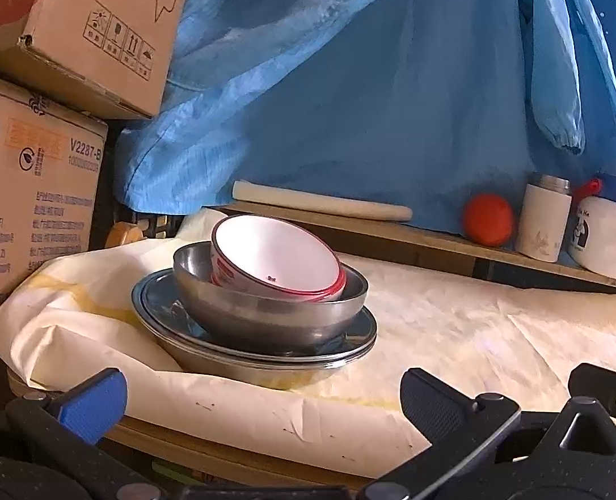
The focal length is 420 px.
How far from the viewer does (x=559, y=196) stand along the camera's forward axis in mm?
472

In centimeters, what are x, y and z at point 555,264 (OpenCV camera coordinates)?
(33.0, 1.5, 49.4)

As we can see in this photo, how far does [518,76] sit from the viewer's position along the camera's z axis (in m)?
0.48

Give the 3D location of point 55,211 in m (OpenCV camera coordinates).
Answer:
(-0.189, -0.031, 0.279)

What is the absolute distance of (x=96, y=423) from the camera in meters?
0.11

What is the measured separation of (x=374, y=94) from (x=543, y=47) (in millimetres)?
245

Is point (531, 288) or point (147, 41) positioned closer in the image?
point (147, 41)

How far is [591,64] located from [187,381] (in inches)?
25.96

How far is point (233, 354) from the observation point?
20.9cm

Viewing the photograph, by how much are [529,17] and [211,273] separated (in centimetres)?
55.4

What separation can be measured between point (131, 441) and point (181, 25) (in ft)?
1.18

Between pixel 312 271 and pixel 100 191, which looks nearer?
pixel 312 271

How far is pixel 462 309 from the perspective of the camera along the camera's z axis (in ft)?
1.50

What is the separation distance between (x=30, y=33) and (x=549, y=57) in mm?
534

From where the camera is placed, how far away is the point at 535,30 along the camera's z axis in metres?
0.44

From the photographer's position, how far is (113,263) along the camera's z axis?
29.4cm

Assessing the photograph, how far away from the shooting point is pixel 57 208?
0.922 feet

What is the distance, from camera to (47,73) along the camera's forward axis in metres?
0.21

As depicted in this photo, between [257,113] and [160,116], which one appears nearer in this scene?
[160,116]

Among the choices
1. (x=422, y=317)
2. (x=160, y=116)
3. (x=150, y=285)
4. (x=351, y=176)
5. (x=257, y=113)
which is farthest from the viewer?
(x=351, y=176)

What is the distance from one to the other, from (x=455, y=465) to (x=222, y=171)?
47.3 centimetres

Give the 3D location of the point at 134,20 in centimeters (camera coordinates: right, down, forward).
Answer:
(-12.4, -17.3, 26.2)

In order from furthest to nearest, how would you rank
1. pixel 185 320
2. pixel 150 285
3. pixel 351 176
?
pixel 351 176 > pixel 150 285 > pixel 185 320
